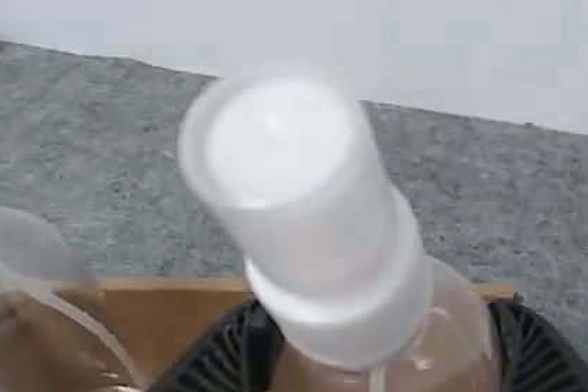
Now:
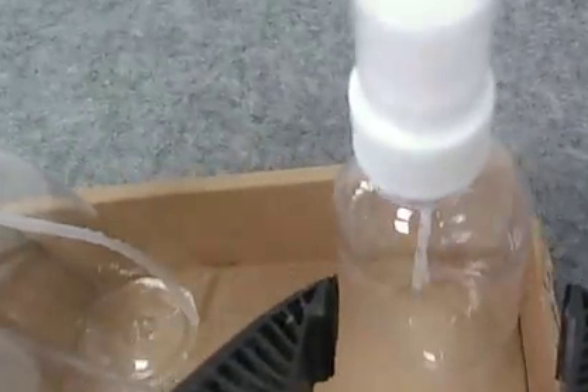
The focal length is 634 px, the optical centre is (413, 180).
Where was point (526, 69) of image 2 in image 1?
[527, 230]
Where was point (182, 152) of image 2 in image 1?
[187, 267]
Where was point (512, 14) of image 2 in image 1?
[515, 181]
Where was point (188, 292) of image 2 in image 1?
out of view
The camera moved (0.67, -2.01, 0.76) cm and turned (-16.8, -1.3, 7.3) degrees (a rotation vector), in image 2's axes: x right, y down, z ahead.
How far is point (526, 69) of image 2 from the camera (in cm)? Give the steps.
Match in image 1: (527, 230)
Lens distortion: small
Without the rotation = (527, 230) rotated by (16.8, 1.3, -7.3) degrees = (538, 26)
Disparity in y = 26 − 69 = -43 px
Pixels from centre = 26 − 180 = -154 px
Depth = (focal length × move down − pixels from centre × move ahead) / disparity = (634 × (-2.01) − (-154) × 0.76) / (-43) = (-1274.34 − (-117.04)) / (-43) = -1157.3 / (-43) = 26.9 cm
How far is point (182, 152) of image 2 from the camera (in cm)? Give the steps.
Match in image 1: (187, 267)
Lens distortion: small
Without the rotation = (187, 267) rotated by (16.8, 1.3, -7.3) degrees = (205, 107)
Disparity in y = 107 − 152 = -45 px
Pixels from centre = 107 − 180 = -73 px
Depth = (focal length × move down − pixels from centre × move ahead) / disparity = (634 × (-2.01) − (-73) × 0.76) / (-45) = (-1274.34 − (-55.48)) / (-45) = -1218.86 / (-45) = 27.1 cm
